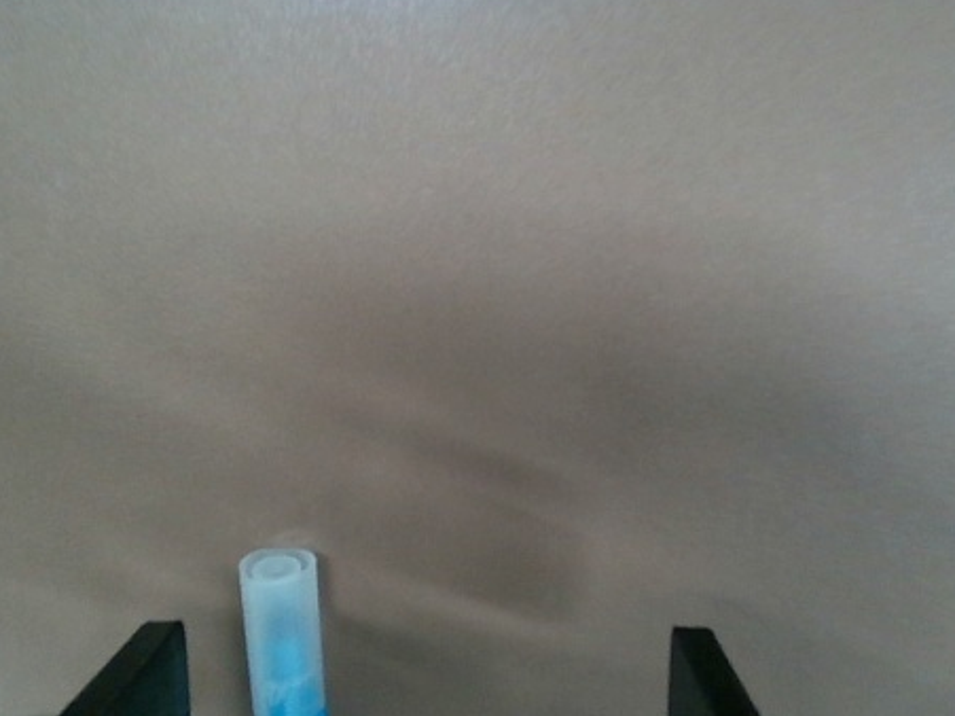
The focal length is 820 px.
Compute the x-y correction (gripper frame, no approach) needed to point the gripper at the blue marker. 3.2 centimeters left and 1.7 centimeters down.
How much further along its pointing direction must the tool tip go to reach the level of the blue marker? Roughly 0.8 centimeters.
